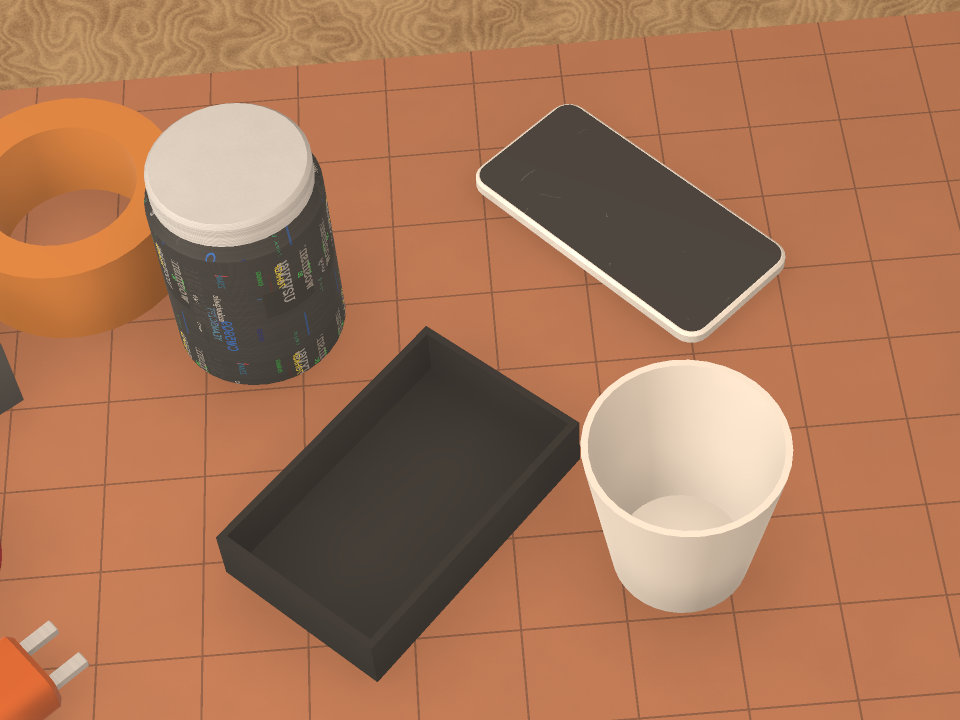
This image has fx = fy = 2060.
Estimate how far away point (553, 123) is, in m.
1.073
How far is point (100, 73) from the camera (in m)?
1.607
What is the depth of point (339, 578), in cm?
92.8
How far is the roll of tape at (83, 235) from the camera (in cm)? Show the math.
Physical size: about 12.4 cm
Endpoints: (83, 335), (84, 98)
Apparent size = sqrt((84 - 83)^2 + (335 - 98)^2) = 237 px
Depth = focal length * physical size / apparent size = 2060 * 12.4 / 237 = 107.8 cm
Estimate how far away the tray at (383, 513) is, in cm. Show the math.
Physical size: about 14.9 cm
Endpoints: (290, 617), (507, 377)
Apparent size = sqrt((507 - 290)^2 + (617 - 377)^2) = 324 px
Depth = focal length * physical size / apparent size = 2060 * 14.9 / 324 = 94.7 cm
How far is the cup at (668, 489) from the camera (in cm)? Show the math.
Physical size: about 10.9 cm
Endpoints: (625, 587), (723, 366)
Apparent size = sqrt((723 - 625)^2 + (587 - 366)^2) = 242 px
Depth = focal length * physical size / apparent size = 2060 * 10.9 / 242 = 92.8 cm
